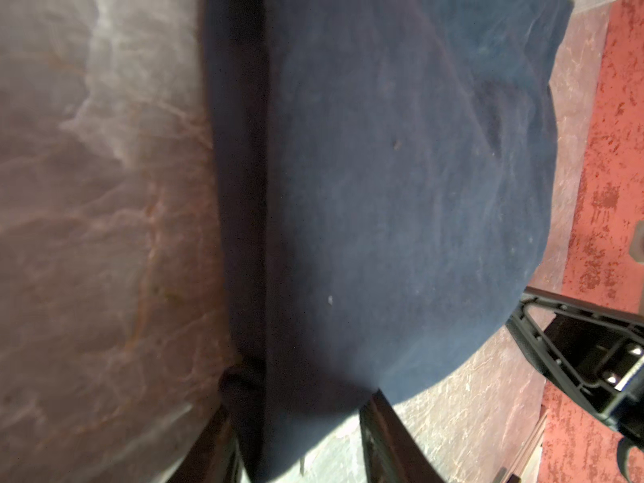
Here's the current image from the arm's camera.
| distance from the grey worktop near column 45, row 209 to the point at column 560, row 92 | 46.1 cm |
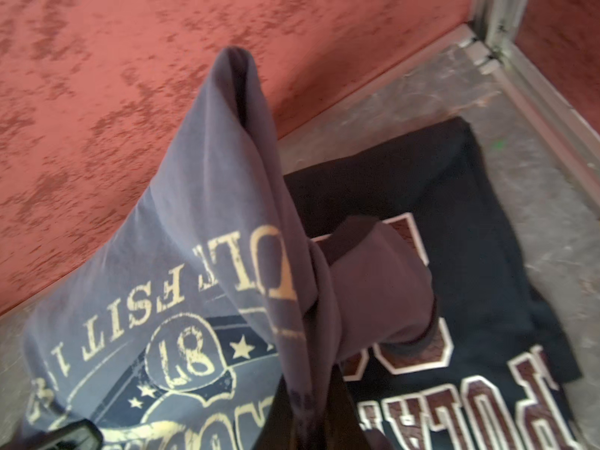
| distance from the point at column 594, row 75 to the fabric near column 192, row 218 | 33.5 cm |
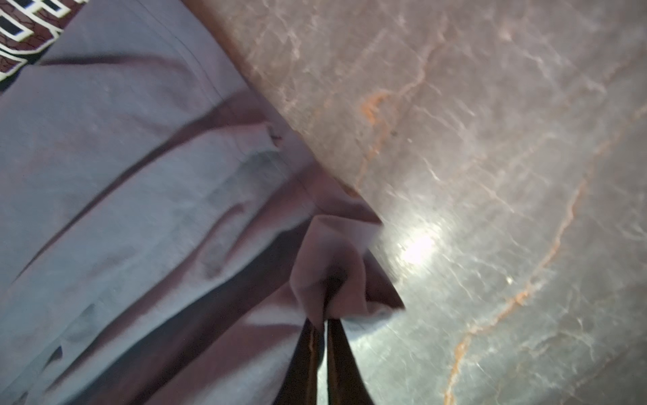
| distance from the point at column 73, row 146 to the point at column 571, row 66 | 29.1 cm |
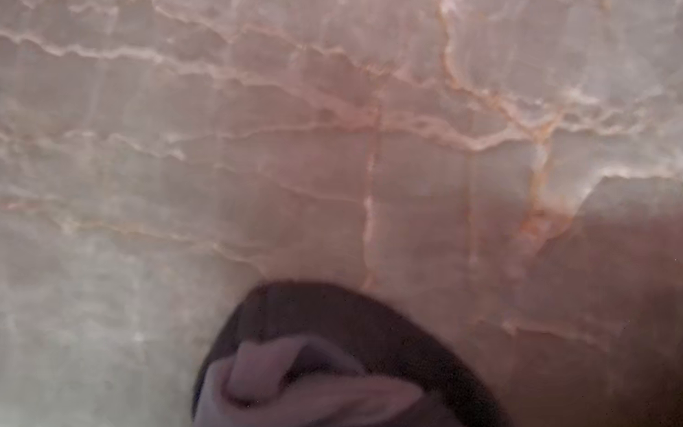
| distance from the point at column 318, row 309 to the point at column 225, row 156 | 3.7 cm |
